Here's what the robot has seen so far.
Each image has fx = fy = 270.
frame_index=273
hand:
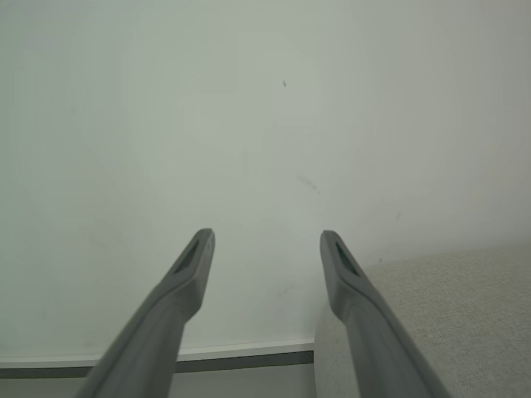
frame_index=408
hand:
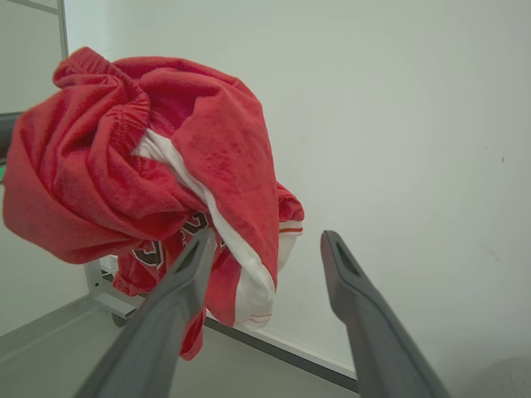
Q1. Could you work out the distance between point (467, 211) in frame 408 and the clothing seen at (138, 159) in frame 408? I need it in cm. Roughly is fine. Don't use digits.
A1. Fifty-four centimetres.

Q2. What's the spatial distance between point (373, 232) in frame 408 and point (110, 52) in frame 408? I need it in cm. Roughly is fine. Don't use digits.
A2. Ninety centimetres.

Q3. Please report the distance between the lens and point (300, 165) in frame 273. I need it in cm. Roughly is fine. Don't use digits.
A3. Forty-eight centimetres.

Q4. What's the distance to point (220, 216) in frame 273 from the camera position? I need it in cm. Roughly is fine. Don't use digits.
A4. Fifty-one centimetres.

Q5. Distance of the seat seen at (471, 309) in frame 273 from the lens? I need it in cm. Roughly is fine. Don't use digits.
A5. Twenty-five centimetres.

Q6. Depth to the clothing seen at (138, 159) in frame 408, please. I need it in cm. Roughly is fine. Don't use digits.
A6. Fourteen centimetres.

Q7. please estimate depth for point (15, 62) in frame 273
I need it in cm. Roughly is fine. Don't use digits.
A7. Forty-four centimetres.

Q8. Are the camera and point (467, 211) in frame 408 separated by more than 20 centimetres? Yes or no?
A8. Yes.

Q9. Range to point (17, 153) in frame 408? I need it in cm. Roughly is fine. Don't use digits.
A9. Twelve centimetres.

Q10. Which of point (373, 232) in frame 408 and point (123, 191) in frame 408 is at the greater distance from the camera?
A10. Point (373, 232) in frame 408.

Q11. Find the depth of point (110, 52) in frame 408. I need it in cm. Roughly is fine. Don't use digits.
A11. Eighty-three centimetres.

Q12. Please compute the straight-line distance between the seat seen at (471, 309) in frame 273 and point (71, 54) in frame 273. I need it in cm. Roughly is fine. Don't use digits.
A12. Sixty-four centimetres.

